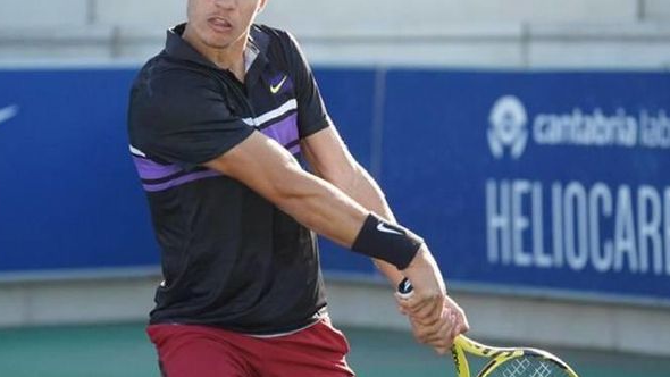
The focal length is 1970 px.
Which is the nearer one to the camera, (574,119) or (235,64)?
(235,64)

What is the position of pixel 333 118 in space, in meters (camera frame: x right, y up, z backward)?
(-0.01, 0.44, -12.46)

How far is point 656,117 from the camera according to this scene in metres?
11.0

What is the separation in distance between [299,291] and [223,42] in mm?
731

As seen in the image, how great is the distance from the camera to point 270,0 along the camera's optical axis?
1640 centimetres

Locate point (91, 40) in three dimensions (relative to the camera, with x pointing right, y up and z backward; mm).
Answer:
(-1990, 1211, -16081)

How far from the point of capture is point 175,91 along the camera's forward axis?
5.31 meters

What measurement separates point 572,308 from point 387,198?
1401mm

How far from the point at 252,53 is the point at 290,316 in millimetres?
740

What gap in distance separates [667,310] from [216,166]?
247 inches

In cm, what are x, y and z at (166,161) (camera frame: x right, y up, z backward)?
(-46, 7, -536)

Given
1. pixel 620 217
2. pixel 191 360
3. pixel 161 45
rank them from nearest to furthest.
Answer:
pixel 191 360 → pixel 620 217 → pixel 161 45

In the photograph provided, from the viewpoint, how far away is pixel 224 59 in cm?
542

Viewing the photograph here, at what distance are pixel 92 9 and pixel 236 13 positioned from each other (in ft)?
37.6

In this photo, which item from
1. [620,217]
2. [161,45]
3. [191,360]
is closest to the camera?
[191,360]

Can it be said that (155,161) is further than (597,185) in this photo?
No

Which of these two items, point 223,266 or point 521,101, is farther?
point 521,101

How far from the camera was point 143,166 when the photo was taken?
17.8ft

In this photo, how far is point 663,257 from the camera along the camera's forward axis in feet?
35.8

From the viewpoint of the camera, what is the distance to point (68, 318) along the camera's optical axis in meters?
12.6

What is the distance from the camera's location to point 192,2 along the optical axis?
17.5ft

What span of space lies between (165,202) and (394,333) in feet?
22.5

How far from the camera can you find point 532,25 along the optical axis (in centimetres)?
1595
